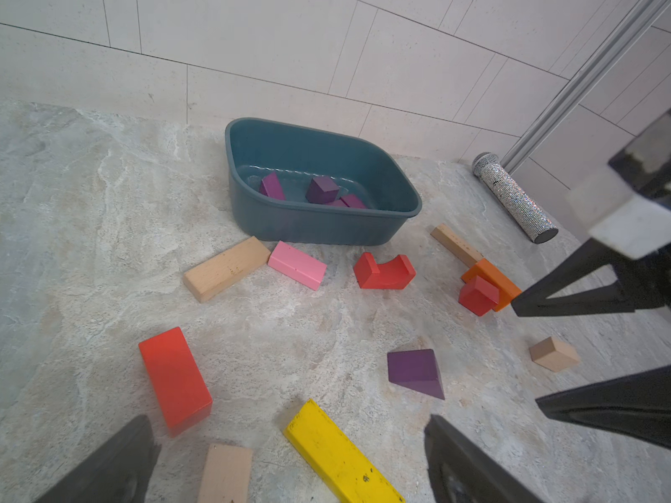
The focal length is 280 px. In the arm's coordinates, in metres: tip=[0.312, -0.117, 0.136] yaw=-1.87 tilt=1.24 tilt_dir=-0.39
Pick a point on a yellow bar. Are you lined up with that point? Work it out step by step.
Yellow bar: at (338, 453)
Where the gripper would land, going straight down: (244, 474)
Error right in the image: about 0.067 m
Error up in the image: about 0.014 m
Image right, in the arm's axes = (cos(yaw), sin(yaw)) = (cos(-1.87), sin(-1.87)) = (-0.295, -0.956)
Image up, in the arm's axes = (-sin(yaw), cos(yaw)) = (0.956, -0.295)
Move = error right * image right + error up * image up = 0.067 * (-0.295, -0.956) + 0.014 * (0.956, -0.295) = (-0.006, -0.068) m
Goal = tip + move = (0.312, -0.117) + (-0.006, -0.068) = (0.306, -0.185) m
Length of the move = sqrt((-0.006)^2 + (-0.068)^2) = 0.068 m
Lined up (within 0.02 m)? 0.068 >= 0.02, so no
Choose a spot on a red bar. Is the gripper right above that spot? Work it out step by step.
Red bar: at (174, 378)
Where the gripper would land, going straight down: (244, 474)
Error right in the image: about -0.056 m
Error up in the image: about 0.049 m
Image right, in the arm's axes = (cos(yaw), sin(yaw)) = (cos(-1.87), sin(-1.87)) = (-0.295, -0.956)
Image up, in the arm's axes = (-sin(yaw), cos(yaw)) = (0.956, -0.295)
Move = error right * image right + error up * image up = -0.056 * (-0.295, -0.956) + 0.049 * (0.956, -0.295) = (0.063, 0.039) m
Goal = tip + move = (0.312, -0.117) + (0.063, 0.039) = (0.375, -0.078) m
Length of the move = sqrt(0.063^2 + 0.039^2) = 0.074 m
Lined up (within 0.02 m)? 0.074 >= 0.02, so no
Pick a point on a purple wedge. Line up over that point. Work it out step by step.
Purple wedge: at (415, 372)
Where the gripper would land, going straight down: (244, 474)
Error right in the image: about 0.154 m
Error up in the image: about 0.081 m
Image right, in the arm's axes = (cos(yaw), sin(yaw)) = (cos(-1.87), sin(-1.87)) = (-0.295, -0.956)
Image up, in the arm's axes = (-sin(yaw), cos(yaw)) = (0.956, -0.295)
Move = error right * image right + error up * image up = 0.154 * (-0.295, -0.956) + 0.081 * (0.956, -0.295) = (0.032, -0.171) m
Goal = tip + move = (0.312, -0.117) + (0.032, -0.171) = (0.344, -0.288) m
Length of the move = sqrt(0.032^2 + (-0.171)^2) = 0.174 m
Already lined up (within 0.02 m)? 0.174 >= 0.02, so no
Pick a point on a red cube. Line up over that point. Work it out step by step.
Red cube: at (478, 294)
Where the gripper would land, going straight down: (244, 474)
Error right in the image: about 0.269 m
Error up in the image: about 0.179 m
Image right, in the arm's axes = (cos(yaw), sin(yaw)) = (cos(-1.87), sin(-1.87)) = (-0.295, -0.956)
Image up, in the arm's axes = (-sin(yaw), cos(yaw)) = (0.956, -0.295)
Move = error right * image right + error up * image up = 0.269 * (-0.295, -0.956) + 0.179 * (0.956, -0.295) = (0.092, -0.310) m
Goal = tip + move = (0.312, -0.117) + (0.092, -0.310) = (0.404, -0.427) m
Length of the move = sqrt(0.092^2 + (-0.310)^2) = 0.323 m
Already lined up (within 0.02 m)? 0.323 >= 0.02, so no
